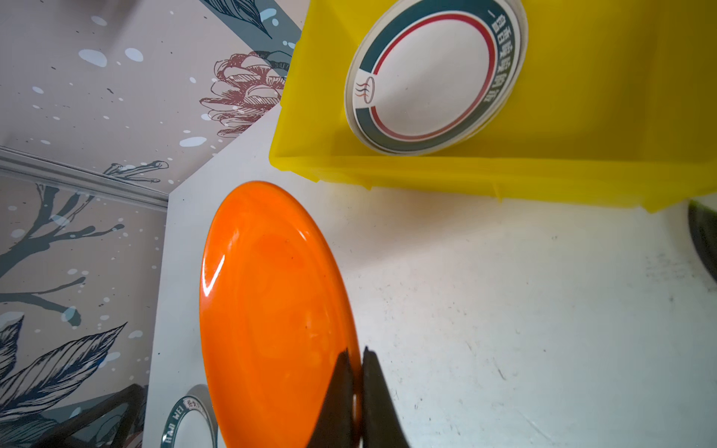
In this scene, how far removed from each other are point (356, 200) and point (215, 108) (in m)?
0.397

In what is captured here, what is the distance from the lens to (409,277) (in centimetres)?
28.8

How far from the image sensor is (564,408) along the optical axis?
0.649 ft

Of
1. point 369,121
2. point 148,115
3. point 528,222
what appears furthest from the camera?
point 148,115

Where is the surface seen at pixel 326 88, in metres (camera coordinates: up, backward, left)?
(0.177, -0.360, 0.044)

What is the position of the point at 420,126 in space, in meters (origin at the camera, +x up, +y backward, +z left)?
(0.097, -0.280, -0.070)

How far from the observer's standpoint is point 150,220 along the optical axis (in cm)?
72.5

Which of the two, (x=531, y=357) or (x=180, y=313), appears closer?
(x=531, y=357)

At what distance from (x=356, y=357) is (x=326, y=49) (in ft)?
1.246

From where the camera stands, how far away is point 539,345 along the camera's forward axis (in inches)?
8.40

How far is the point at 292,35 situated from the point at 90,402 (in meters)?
0.811

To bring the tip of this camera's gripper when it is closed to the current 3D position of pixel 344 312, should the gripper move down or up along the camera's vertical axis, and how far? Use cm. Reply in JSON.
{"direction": "up", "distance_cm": 2.0}

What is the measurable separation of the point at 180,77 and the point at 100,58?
10.8 centimetres

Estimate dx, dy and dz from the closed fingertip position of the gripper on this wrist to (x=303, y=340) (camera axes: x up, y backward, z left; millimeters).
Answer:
(-14, -50, 30)

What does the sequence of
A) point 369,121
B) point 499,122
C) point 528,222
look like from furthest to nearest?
1. point 369,121
2. point 499,122
3. point 528,222

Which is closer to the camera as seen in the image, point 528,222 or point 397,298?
point 528,222

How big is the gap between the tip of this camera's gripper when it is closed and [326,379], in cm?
4.9

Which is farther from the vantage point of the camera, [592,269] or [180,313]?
[180,313]

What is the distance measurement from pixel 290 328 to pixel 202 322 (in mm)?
75

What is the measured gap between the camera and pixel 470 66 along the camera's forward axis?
262 mm

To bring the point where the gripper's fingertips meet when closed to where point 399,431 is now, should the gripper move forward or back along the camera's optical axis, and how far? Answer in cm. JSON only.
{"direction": "back", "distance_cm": 3.4}

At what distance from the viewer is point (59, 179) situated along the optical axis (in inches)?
23.02

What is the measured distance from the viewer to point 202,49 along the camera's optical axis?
1.397 ft

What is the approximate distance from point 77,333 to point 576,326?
34.55 inches

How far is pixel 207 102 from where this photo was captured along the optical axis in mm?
513

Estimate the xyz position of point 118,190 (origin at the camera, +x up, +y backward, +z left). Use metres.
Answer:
(0.074, -0.668, 0.634)

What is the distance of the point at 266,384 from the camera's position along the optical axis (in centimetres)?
15.5
